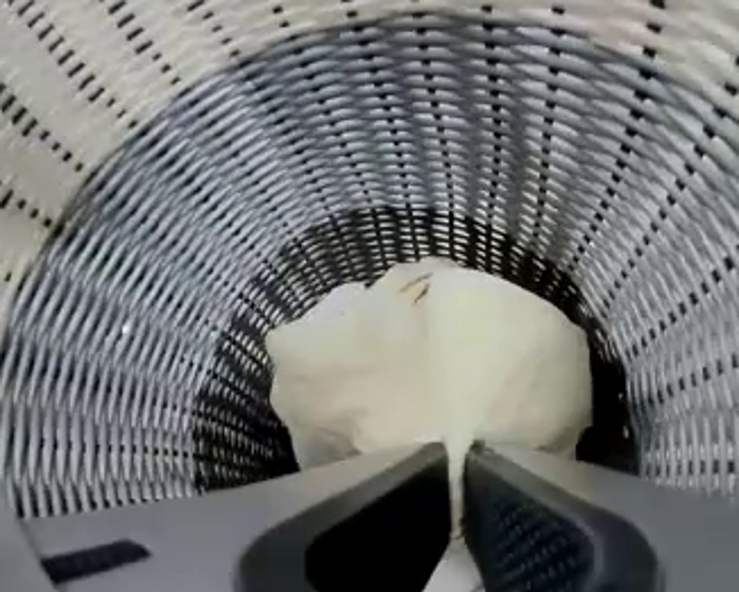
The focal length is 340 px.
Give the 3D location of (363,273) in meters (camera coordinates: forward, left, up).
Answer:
(0.319, 0.006, 0.021)

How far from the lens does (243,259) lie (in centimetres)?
28.5

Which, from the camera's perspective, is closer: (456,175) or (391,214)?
(456,175)

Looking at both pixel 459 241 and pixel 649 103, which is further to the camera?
pixel 459 241

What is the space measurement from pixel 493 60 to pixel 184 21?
17.7 centimetres

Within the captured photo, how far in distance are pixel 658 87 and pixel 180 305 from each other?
317 millimetres

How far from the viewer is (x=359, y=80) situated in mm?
193

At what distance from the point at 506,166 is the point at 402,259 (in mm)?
131

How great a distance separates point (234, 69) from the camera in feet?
0.632

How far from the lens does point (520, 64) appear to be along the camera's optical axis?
0.137 meters

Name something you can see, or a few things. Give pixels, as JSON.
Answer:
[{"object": "cream garment", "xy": [431, 359]}]

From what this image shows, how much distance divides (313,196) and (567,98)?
0.198m

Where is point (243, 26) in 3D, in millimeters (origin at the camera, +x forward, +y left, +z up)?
(172, 82, 153)

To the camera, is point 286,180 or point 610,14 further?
point 286,180

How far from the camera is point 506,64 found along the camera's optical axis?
0.467ft

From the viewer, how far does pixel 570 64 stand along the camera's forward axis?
0.118 meters

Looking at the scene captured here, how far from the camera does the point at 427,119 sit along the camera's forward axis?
0.655ft

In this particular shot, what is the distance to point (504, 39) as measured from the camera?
0.432 feet
